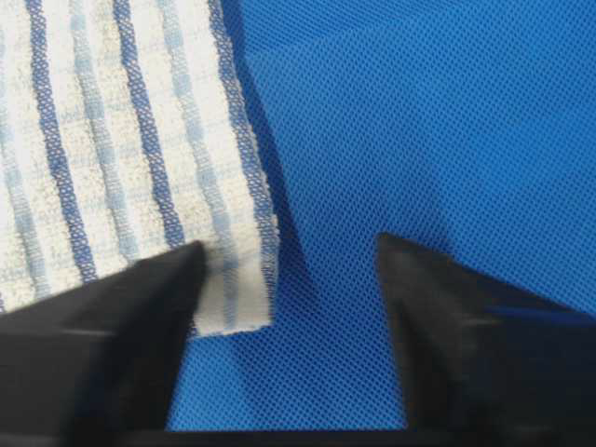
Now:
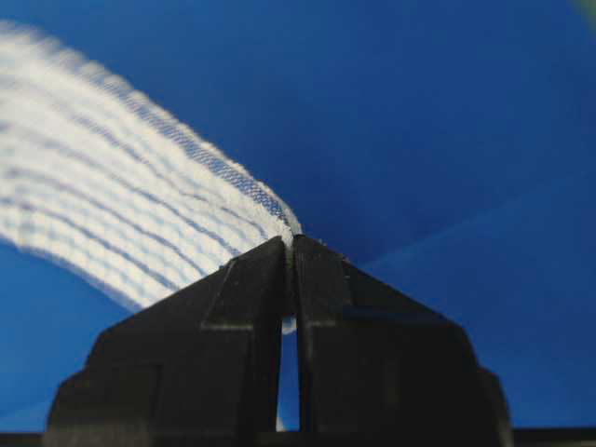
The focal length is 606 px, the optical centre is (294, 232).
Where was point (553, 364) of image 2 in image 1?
out of view
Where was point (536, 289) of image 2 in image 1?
out of view
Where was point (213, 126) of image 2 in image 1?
out of view
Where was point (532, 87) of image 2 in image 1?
out of view
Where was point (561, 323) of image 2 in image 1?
out of view
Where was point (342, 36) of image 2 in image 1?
out of view
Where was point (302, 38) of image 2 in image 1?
out of view
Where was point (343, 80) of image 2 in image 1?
out of view
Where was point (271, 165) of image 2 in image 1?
out of view
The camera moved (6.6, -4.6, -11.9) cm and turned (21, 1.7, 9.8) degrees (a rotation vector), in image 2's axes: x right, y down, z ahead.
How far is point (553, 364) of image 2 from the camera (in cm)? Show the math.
Match in image 1: out of view, so can't triangulate
Estimated depth ~ 28.5 cm
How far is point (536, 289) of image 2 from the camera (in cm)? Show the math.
Match in image 1: out of view, so can't triangulate
Estimated depth ~ 30.0 cm
